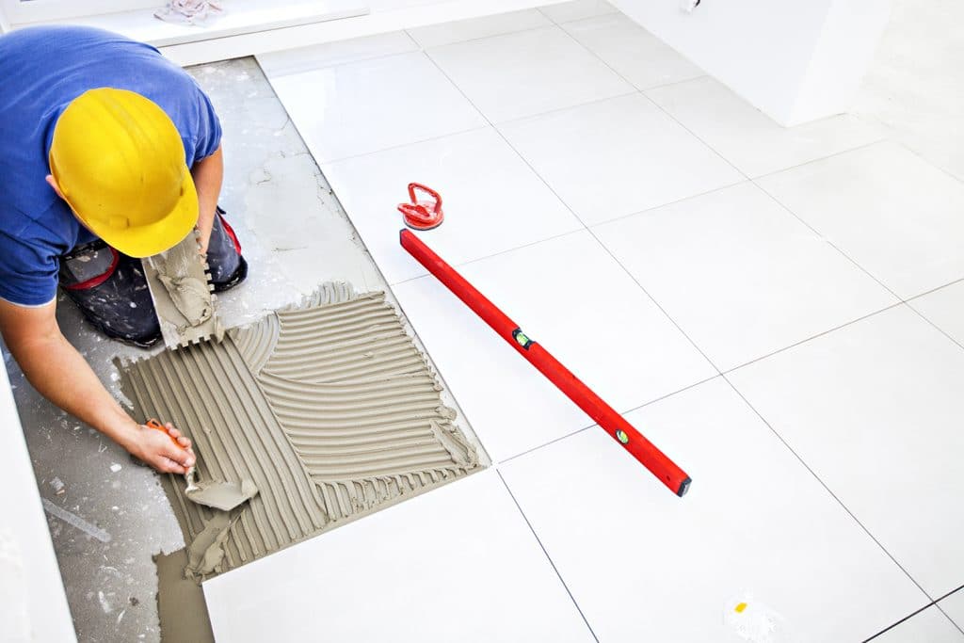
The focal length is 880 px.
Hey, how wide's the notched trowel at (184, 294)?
roughly 13 centimeters
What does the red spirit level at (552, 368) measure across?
About 4 centimeters.
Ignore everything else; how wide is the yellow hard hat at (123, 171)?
My estimate is 21 centimeters.
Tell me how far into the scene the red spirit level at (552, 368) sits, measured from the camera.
Depth: 182 centimeters.
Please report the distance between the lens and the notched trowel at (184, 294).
I'd say 188 centimeters.
